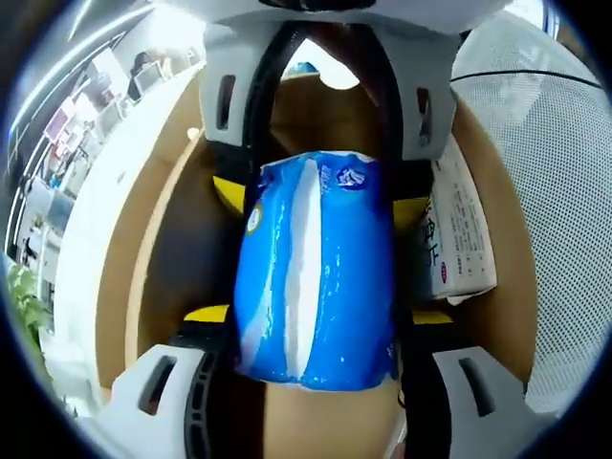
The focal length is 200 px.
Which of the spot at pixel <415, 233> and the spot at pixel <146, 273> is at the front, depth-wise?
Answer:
The spot at pixel <146, 273>.
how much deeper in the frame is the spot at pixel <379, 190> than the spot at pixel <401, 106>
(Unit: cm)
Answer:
4.1 cm.
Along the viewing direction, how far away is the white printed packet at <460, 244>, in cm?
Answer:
7.4 cm.
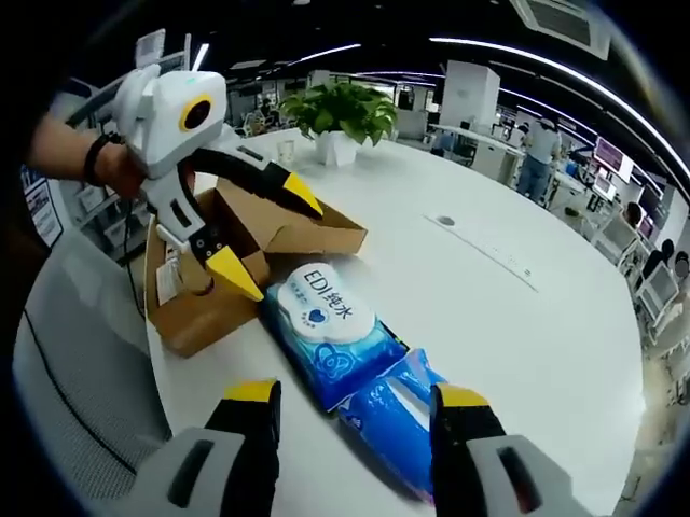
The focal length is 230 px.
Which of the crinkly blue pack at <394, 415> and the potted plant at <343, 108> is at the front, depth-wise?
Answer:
The crinkly blue pack.
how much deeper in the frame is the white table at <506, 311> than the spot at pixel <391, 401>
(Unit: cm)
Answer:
13.5 cm.
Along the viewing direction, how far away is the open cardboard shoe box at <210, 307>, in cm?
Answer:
21.3 cm.
